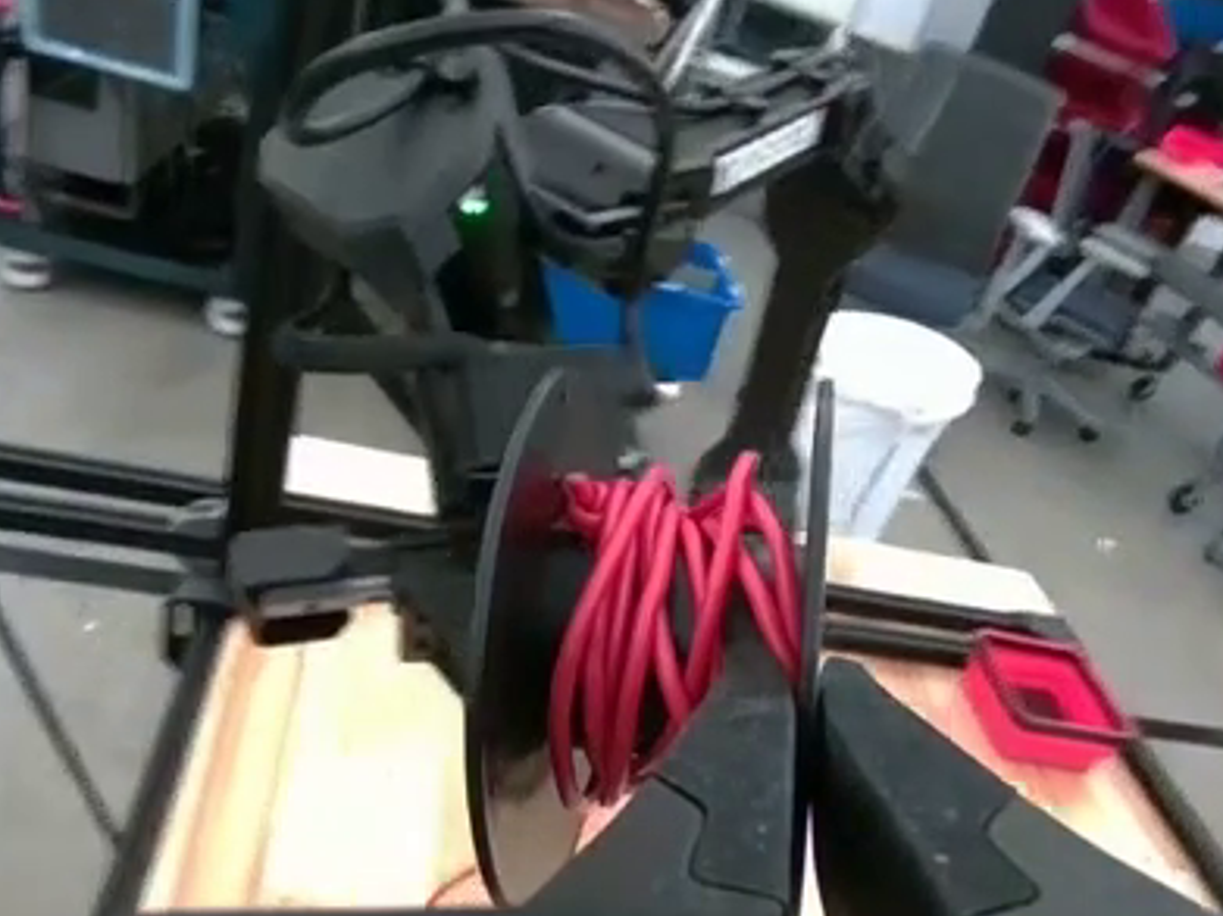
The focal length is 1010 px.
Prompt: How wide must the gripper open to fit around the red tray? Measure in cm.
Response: 13.7 cm

